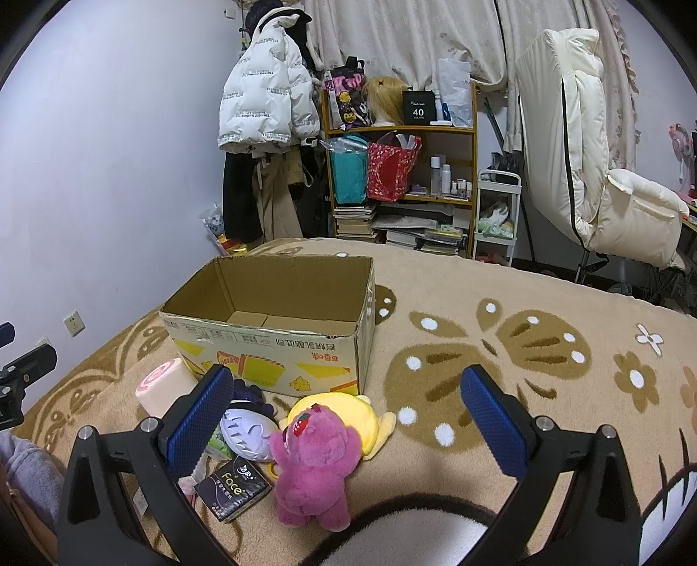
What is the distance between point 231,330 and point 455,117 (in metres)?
1.14

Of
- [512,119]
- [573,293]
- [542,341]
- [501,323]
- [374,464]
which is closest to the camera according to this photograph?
[374,464]

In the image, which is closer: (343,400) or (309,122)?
(343,400)

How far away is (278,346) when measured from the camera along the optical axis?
0.24 metres

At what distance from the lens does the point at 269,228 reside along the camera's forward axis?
1.30 m

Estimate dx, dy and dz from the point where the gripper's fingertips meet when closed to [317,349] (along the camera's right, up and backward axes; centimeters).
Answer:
(-2.8, -1.8, -10.6)

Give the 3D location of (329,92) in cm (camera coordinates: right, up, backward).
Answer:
(-8.1, 88.9, -97.8)

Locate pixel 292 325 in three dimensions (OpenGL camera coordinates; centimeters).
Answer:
(-8.5, -5.5, -40.2)

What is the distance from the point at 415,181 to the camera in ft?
3.99

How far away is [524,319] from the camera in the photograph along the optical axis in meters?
0.37

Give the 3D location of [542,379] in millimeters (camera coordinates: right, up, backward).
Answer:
(249, -117, -265)

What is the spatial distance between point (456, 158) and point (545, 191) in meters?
0.58

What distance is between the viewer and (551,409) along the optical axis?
0.23 meters

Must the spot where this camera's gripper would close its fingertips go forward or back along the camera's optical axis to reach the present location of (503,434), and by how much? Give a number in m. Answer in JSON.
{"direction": "back", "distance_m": 0.064}

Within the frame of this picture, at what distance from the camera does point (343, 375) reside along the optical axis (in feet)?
0.83

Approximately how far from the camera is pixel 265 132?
87.3cm

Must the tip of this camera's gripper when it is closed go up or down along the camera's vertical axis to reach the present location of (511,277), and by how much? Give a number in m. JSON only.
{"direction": "up", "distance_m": 0.060}

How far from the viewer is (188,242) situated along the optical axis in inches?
47.43

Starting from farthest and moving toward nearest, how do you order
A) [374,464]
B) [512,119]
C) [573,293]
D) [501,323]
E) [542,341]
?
[512,119] → [573,293] → [501,323] → [542,341] → [374,464]

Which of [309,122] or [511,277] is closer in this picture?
[511,277]

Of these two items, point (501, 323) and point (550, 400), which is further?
point (501, 323)

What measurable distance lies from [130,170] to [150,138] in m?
0.18

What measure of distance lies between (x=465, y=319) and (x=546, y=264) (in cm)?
124.5

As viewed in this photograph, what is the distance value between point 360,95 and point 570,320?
1.21 m

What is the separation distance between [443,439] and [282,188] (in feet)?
4.11

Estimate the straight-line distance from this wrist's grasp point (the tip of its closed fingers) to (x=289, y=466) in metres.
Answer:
0.13

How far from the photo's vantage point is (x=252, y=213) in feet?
3.98
